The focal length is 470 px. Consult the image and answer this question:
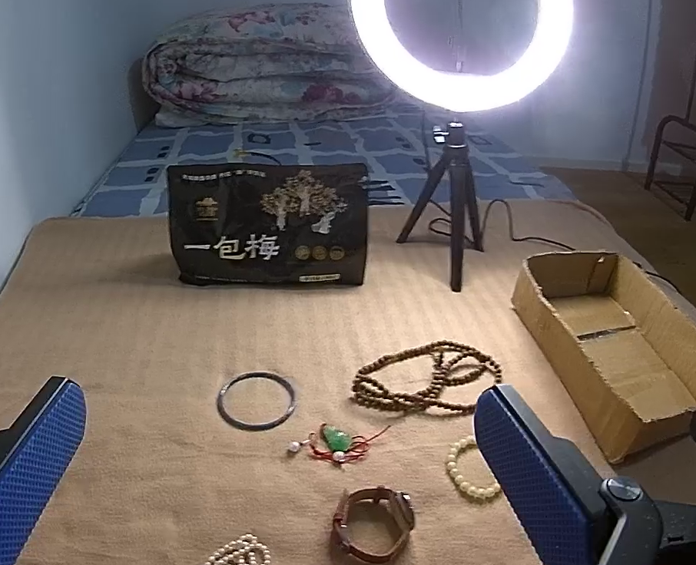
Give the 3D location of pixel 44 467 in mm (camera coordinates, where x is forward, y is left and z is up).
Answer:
(80, 62, -41)

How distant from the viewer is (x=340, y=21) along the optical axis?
1.116 meters

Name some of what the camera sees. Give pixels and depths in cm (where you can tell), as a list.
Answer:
- brown bead necklace [423, 377]
- tan blanket [135, 350]: 45.2 cm
- dark bangle [258, 400]
- brown leather watch [371, 523]: 32.0 cm
- folded quilt [266, 66]: 115.1 cm

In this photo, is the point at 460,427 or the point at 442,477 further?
the point at 460,427

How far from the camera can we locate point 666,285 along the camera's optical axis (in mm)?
615

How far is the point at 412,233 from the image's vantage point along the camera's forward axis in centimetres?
70.4

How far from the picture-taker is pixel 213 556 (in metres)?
0.283

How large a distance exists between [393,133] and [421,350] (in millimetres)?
842

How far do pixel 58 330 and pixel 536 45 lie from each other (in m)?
0.639

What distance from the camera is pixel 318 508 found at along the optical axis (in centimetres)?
32.9

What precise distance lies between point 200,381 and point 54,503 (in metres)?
0.182

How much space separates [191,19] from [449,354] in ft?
3.603

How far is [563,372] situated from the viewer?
0.441 meters

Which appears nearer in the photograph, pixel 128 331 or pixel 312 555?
pixel 312 555

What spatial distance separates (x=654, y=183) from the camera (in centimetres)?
186.5

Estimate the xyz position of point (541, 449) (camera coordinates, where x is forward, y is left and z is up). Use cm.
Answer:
(8.7, -4.0, -3.4)

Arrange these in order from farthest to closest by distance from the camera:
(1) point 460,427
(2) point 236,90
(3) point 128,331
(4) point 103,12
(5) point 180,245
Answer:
(2) point 236,90 > (4) point 103,12 > (5) point 180,245 > (3) point 128,331 > (1) point 460,427

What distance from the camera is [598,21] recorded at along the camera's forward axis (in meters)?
1.649
